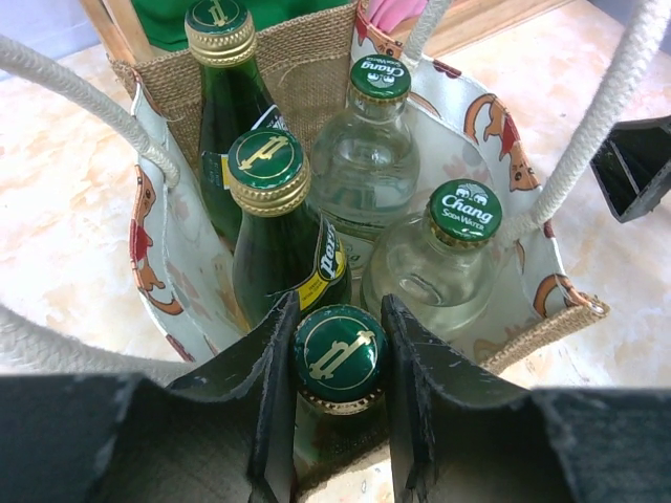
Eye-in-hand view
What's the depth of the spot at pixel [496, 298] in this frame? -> 209 mm or so.
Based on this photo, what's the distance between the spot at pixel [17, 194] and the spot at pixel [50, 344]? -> Best guess: 339 mm.
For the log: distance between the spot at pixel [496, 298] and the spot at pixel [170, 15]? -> About 388 mm apart.
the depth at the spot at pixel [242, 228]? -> 167 mm.
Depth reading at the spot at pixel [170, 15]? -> It's about 384 mm away.
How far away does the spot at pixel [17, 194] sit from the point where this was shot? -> That's 338 mm.
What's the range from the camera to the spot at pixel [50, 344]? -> About 81 mm.
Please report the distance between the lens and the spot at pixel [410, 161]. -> Approximately 214 mm.
